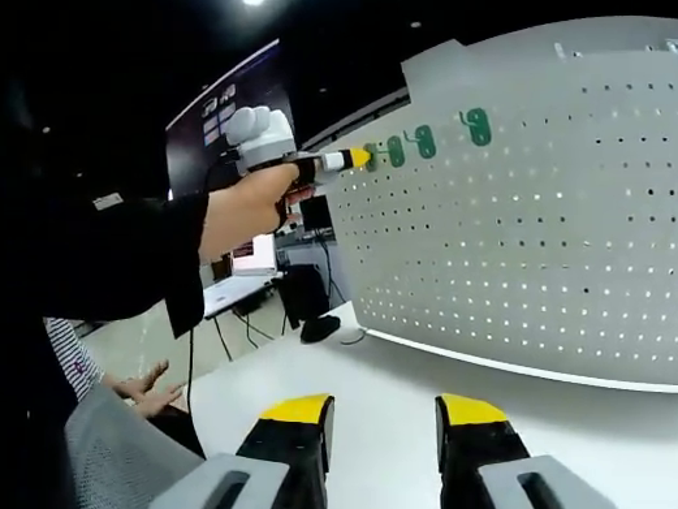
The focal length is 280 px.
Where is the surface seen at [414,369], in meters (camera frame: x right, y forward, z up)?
(0.111, 0.379, -0.174)

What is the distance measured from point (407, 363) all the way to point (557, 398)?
0.237m

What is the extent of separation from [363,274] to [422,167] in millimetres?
229

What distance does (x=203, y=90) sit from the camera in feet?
2.353

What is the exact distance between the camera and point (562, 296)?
22.3 centimetres

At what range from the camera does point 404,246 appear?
398 mm

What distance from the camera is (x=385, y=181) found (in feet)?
1.274

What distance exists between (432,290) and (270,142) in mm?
294

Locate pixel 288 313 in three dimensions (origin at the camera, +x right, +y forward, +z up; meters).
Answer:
(-0.179, 0.934, -0.201)

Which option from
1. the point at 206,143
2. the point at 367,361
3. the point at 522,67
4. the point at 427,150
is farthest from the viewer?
the point at 522,67

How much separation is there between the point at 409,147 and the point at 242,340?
2.532 m

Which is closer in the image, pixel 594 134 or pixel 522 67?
pixel 594 134

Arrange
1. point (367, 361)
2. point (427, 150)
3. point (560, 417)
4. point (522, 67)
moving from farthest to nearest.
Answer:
point (522, 67) > point (367, 361) > point (427, 150) > point (560, 417)

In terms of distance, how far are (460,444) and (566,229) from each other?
25.3 cm

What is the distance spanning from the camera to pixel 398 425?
0.904 ft

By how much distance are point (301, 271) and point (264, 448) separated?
9.023 feet

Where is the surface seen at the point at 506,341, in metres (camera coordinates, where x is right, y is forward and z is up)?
(0.214, 0.294, -0.113)

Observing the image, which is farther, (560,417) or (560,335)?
(560,335)

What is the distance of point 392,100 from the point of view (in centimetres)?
349.7

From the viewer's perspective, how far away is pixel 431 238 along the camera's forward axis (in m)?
0.354

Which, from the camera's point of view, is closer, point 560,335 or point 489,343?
point 560,335

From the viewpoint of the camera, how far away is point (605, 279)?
0.177 meters

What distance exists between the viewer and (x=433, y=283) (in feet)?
1.215
